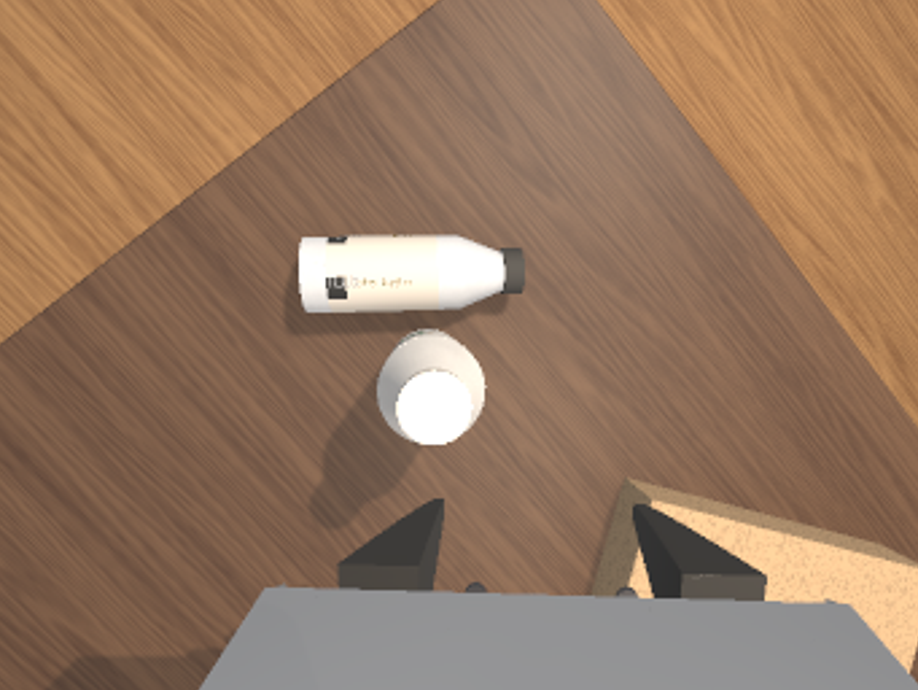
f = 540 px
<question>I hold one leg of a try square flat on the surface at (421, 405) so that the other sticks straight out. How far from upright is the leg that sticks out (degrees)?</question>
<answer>0 degrees</answer>
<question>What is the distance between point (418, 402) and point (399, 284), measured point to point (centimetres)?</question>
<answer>12.5 centimetres</answer>
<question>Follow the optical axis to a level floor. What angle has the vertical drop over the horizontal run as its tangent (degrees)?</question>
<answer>84 degrees</answer>
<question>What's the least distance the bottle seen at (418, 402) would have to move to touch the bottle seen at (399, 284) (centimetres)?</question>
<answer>1.3 centimetres</answer>
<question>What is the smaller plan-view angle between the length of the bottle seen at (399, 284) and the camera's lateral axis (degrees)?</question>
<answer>2 degrees</answer>
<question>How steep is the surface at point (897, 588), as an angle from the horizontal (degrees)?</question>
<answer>0 degrees</answer>
